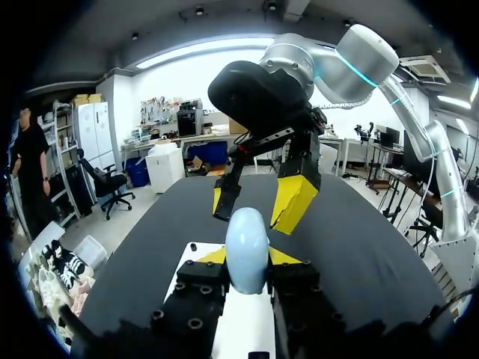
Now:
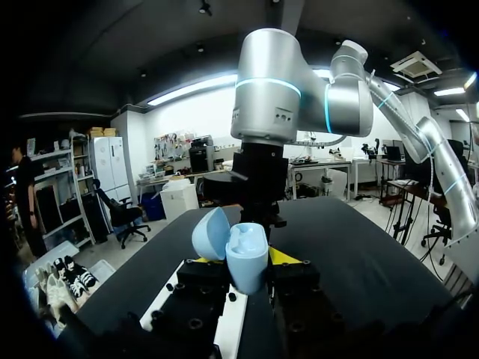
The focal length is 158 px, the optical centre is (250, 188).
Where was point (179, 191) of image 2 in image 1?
[165, 156]
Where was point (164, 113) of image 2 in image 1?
[153, 75]
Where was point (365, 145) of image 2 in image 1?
[359, 126]
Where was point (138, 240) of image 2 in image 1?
[123, 209]
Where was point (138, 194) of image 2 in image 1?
[122, 160]
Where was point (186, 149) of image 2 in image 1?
[174, 112]
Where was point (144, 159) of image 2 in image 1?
[129, 124]
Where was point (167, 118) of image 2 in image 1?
[155, 80]
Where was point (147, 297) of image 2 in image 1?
[154, 295]
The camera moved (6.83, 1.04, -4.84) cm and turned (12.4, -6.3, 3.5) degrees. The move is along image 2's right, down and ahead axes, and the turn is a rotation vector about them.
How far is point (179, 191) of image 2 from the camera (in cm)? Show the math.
Match in image 1: (165, 156)
Lens distortion: too large to triangulate
Depth by eye: about 206.2 cm
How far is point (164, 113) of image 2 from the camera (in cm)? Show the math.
Match in image 1: (153, 75)
Lens distortion: too large to triangulate
Depth by eye: about 306.0 cm
